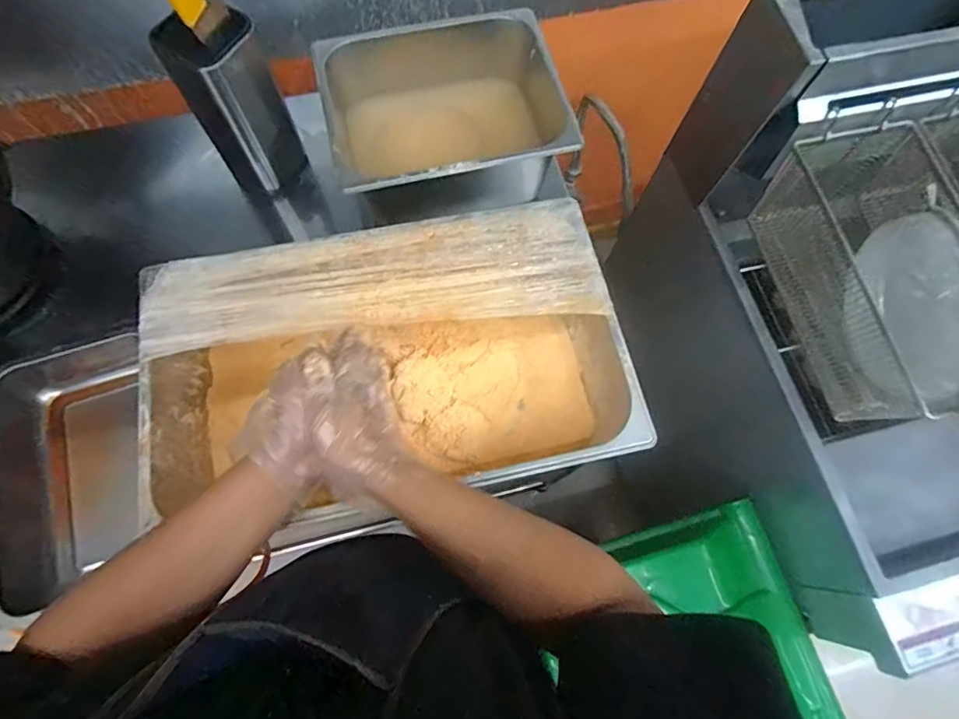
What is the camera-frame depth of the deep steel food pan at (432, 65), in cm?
75.1
